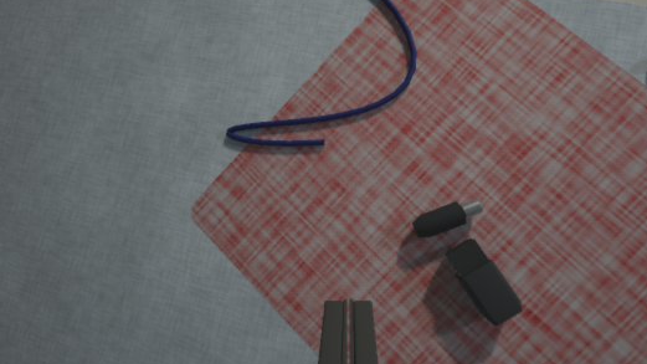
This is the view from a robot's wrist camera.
Measured against the claw, the plug at x=446, y=218 lies right.
Reaching the point at x=607, y=3 means the fingers travel 17.9 centimeters right, 12.8 centimeters up and 16.0 centimeters forward.
Right now, the plug at x=483, y=282 is 11.3 centimeters from the gripper tips.
Straight-line range from the fingertips to the point at x=641, y=57: 25.9 centimeters.
The Euclidean distance from the gripper fingertips to the point at x=583, y=227 is 18.1 centimeters.
In the gripper's forward direction, the gap from the tips to the plug at x=446, y=218 measures 9.0 centimeters.
